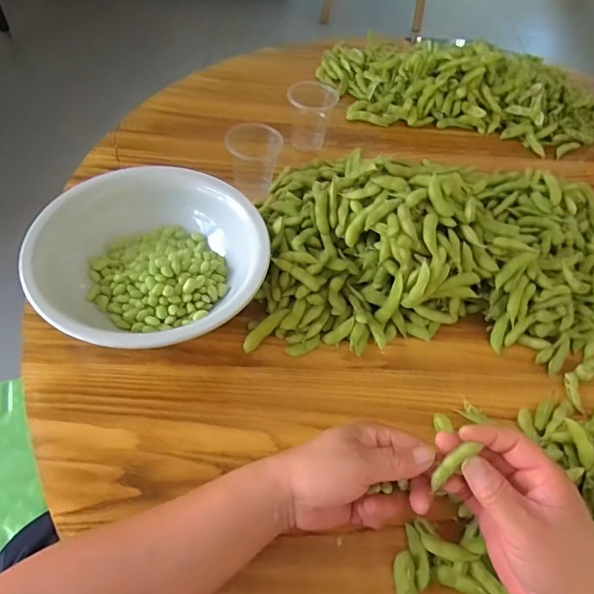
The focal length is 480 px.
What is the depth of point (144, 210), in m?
0.425
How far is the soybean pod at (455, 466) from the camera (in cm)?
33.2
